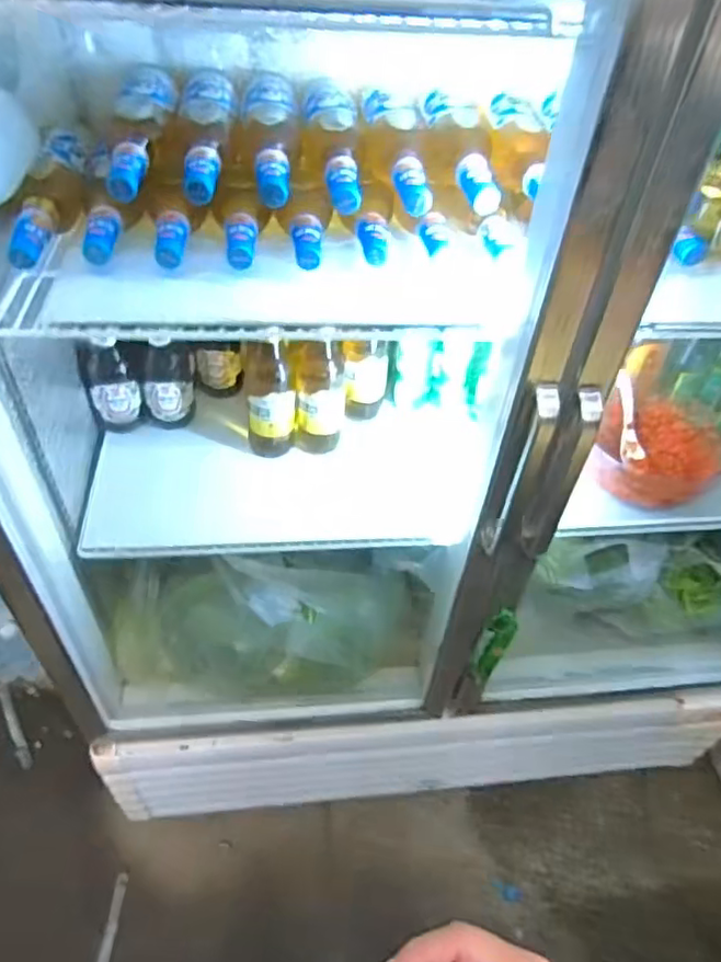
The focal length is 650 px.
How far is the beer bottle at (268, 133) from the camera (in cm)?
72.2
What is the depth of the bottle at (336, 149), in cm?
72.6
